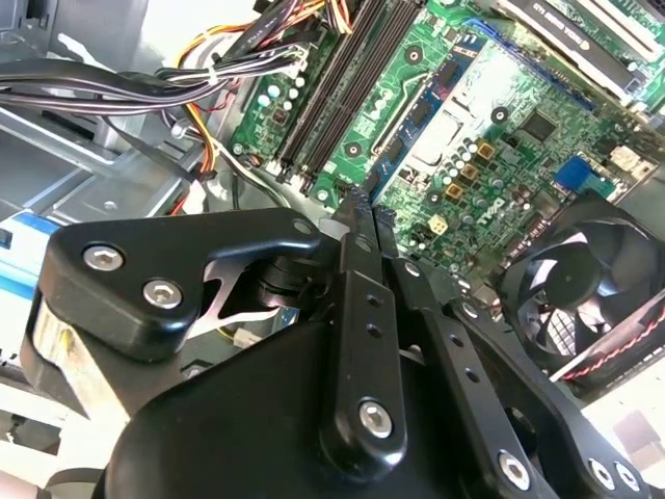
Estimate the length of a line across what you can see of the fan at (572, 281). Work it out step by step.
True size ~ 9.3 cm
Edge pixels: (515, 328), (640, 227)
Size in the image = sqrt((640 - 515)**2 + (328 - 227)**2) = 161 px
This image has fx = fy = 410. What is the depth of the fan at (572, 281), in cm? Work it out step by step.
Depth = focal length * true size / size in the image = 410 * 9.3 / 161 = 23.7 cm
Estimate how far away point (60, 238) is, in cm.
7.2
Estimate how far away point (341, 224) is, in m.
0.142
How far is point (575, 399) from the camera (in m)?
0.226
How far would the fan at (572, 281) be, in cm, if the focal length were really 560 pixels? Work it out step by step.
Depth = focal length * true size / size in the image = 560 * 9.3 / 161 = 32.3 cm
